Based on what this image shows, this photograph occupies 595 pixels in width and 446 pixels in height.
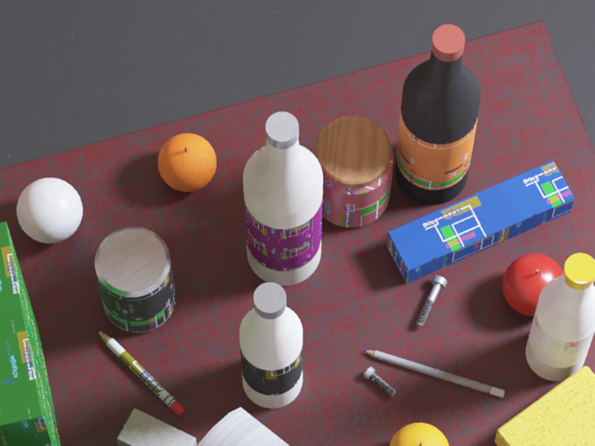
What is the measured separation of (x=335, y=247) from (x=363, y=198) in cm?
8.5

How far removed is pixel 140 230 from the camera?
90.12 inches

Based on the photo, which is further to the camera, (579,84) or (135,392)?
(579,84)

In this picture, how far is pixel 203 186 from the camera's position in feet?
7.901

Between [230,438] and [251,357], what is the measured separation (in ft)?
1.894

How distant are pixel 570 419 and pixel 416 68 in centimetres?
37.5

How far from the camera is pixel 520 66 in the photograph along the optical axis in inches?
97.70

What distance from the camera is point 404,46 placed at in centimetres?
350.2

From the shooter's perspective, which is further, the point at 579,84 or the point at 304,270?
the point at 579,84

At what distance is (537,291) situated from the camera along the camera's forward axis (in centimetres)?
232.4

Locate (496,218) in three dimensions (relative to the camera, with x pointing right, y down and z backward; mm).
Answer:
(202, -5, -2374)

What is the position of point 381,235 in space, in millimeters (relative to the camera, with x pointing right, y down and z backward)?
(87, 13, -2406)

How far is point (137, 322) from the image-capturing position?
7.647 ft

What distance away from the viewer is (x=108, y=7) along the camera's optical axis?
352.7cm

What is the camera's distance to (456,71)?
2193 millimetres

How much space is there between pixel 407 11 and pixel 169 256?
132.4 centimetres

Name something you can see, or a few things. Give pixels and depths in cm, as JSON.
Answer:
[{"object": "bottle", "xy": [282, 205], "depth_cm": 220.5}, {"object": "can", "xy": [135, 279], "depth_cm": 226.9}]

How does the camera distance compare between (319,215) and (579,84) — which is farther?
(579,84)
